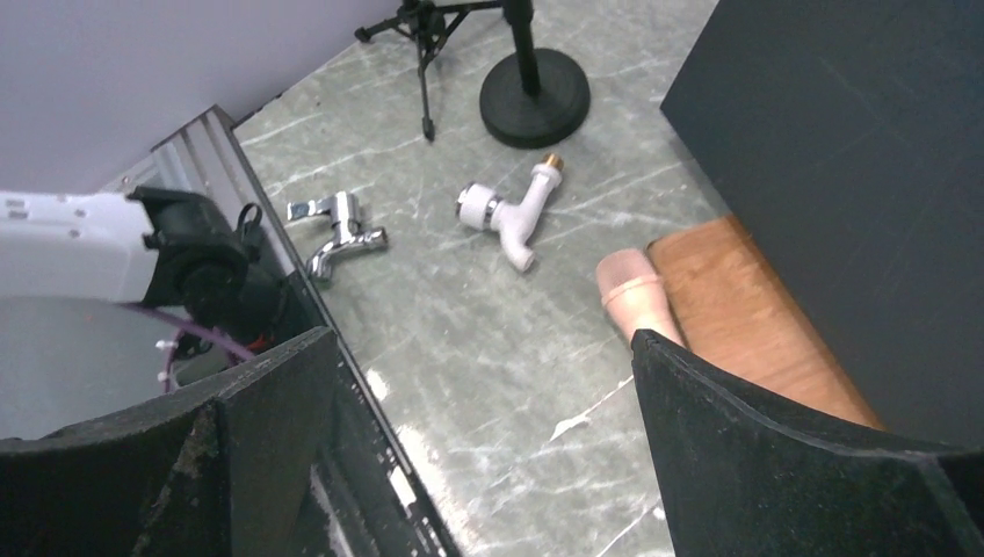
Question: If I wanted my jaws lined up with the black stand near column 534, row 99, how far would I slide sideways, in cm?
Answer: In the left-right direction, the black stand near column 534, row 99 is displaced from the claw by 4 cm to the right.

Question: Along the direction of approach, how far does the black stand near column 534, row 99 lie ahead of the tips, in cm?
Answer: In the gripper's forward direction, the gap from the tips to the black stand near column 534, row 99 measures 36 cm.

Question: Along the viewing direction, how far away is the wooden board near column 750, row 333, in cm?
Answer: The camera sees the wooden board near column 750, row 333 at a depth of 37 cm.

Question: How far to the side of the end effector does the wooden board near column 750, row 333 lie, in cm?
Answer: The lateral shift required before the jaws line up with the wooden board near column 750, row 333 is 19 cm to the right.

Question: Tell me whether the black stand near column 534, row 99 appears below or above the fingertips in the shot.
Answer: The black stand near column 534, row 99 appears above the fingertips in the shot.

